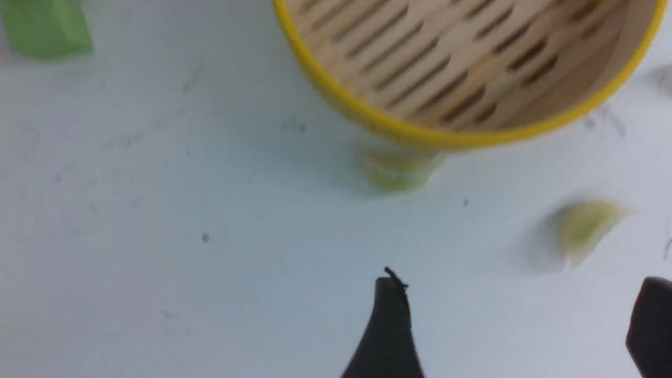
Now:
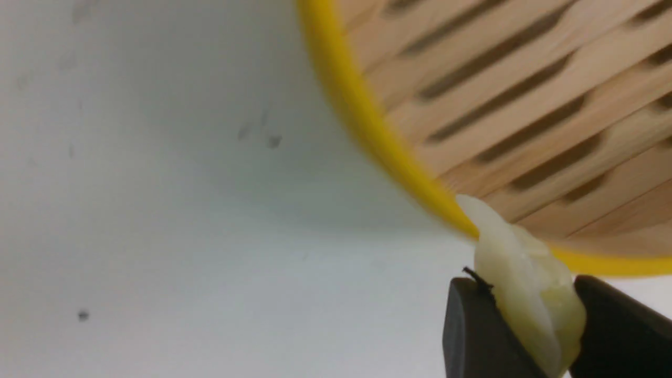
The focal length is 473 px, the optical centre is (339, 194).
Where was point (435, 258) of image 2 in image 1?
[416, 186]
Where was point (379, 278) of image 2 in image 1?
[384, 206]
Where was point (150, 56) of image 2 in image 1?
[225, 96]
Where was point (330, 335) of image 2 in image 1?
[359, 248]
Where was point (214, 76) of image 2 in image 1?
[263, 100]
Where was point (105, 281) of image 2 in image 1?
[217, 235]
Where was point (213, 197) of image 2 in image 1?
[273, 172]
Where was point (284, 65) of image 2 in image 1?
[302, 86]
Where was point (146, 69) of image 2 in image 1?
[224, 103]
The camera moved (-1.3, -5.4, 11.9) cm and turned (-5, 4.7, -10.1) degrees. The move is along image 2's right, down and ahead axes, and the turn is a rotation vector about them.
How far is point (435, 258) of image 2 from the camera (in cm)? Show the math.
In image 1: (416, 186)
Lens distortion: small
Corrected for the turn = (416, 186) rotated by (5, -4.7, 10.1) degrees = (381, 155)
Shift in y = 155 - 258 = -103 px
Pixels from centre = 155 - 194 = -39 px
Depth = (focal length * move down - pixels from centre * move ahead) / shift = (473 * (-5.4) - (-39) * 11.9) / (-103) = (-2554.2 - (-464.1)) / (-103) = -2090.1 / (-103) = 20.3 cm
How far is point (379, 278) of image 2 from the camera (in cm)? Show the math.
In image 1: (384, 206)
Lens distortion: small
Corrected for the turn = (384, 206) rotated by (5, -4.7, 10.1) degrees = (346, 169)
Shift in y = 169 - 278 = -109 px
Pixels from centre = 169 - 194 = -25 px
Depth = (focal length * move down - pixels from centre * move ahead) / shift = (473 * (-5.4) - (-25) * 11.9) / (-109) = (-2554.2 - (-297.5)) / (-109) = -2256.7 / (-109) = 20.7 cm
